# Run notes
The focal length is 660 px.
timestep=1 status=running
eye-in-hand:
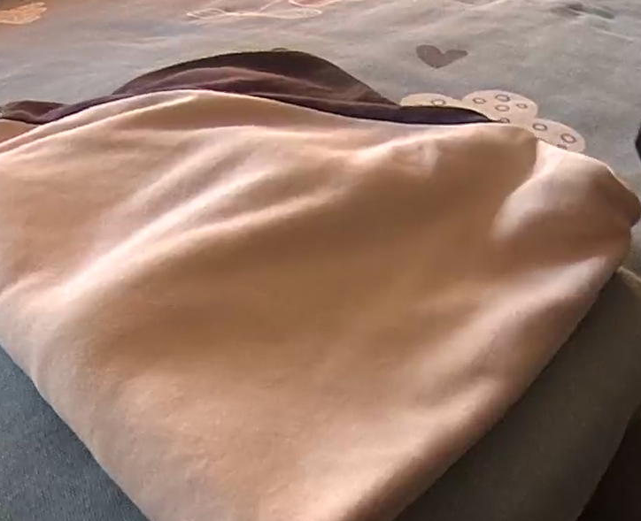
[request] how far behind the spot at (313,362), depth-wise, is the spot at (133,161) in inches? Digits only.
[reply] 2.6
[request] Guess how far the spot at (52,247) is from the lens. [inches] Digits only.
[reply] 8.8
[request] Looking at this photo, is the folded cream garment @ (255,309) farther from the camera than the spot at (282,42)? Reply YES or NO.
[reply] NO.
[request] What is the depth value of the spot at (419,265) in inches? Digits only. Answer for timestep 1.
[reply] 9.1
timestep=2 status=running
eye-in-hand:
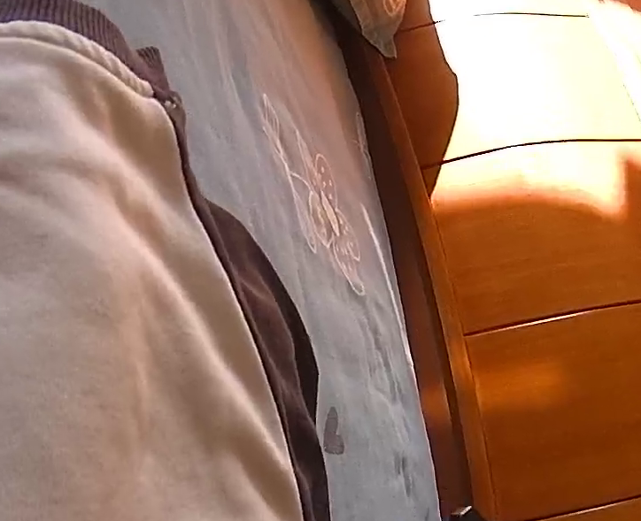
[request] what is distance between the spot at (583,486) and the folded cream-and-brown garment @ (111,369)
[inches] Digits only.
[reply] 32.7
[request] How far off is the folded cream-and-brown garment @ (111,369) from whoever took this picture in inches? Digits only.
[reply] 5.2
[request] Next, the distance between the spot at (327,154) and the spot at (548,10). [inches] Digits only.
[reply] 26.3
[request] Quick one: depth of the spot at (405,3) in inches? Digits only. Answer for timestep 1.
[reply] 22.8
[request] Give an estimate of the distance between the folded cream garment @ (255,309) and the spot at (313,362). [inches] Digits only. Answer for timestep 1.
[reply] 1.0
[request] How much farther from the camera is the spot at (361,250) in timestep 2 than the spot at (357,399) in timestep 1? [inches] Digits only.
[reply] 21.2
